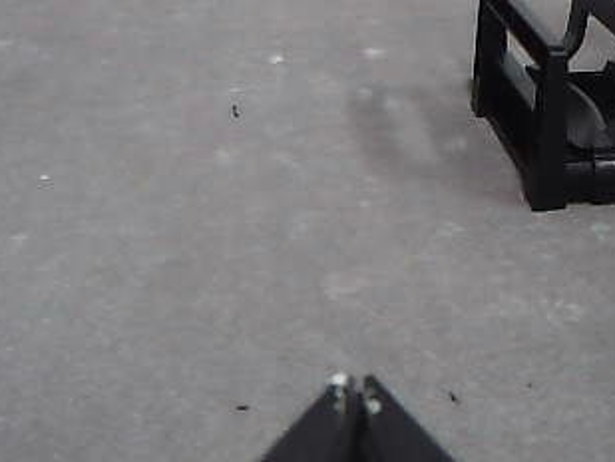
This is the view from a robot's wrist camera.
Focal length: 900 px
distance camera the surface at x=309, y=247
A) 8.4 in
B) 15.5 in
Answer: B
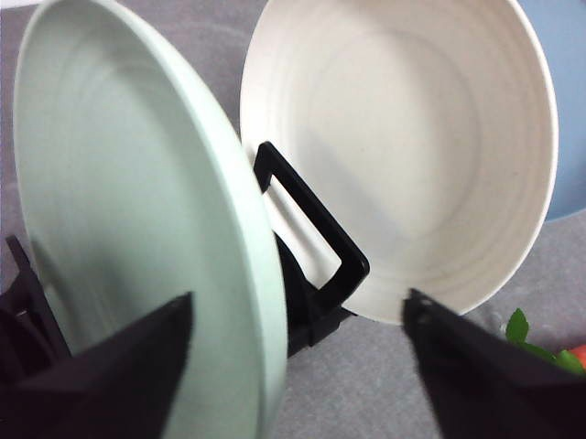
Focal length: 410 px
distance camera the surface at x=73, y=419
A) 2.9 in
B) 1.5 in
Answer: A
